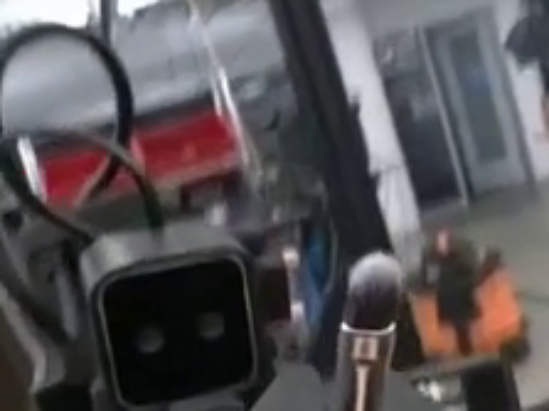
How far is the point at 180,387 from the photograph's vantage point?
0.228m

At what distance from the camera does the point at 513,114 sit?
5.094m

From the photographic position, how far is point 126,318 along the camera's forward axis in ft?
0.728

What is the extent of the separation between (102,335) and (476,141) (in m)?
5.077

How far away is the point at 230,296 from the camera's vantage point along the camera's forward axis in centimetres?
23.1

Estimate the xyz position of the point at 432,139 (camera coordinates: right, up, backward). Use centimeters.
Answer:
(99.1, 40.9, -507.8)

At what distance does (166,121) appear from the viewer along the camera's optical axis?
4.577m

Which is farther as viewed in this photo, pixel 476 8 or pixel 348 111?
pixel 476 8

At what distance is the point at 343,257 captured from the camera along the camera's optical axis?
719 mm

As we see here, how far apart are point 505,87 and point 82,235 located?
5.086 meters

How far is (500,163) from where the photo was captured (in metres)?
5.097

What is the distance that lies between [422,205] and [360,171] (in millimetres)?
4446

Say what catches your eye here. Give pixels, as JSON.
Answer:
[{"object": "tuft", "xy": [375, 294]}]

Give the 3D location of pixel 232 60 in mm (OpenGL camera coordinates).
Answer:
(-237, 811, -4589)

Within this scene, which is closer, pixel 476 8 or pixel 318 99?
pixel 318 99

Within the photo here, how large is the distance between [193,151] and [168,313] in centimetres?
437.5

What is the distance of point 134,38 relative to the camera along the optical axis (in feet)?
15.021
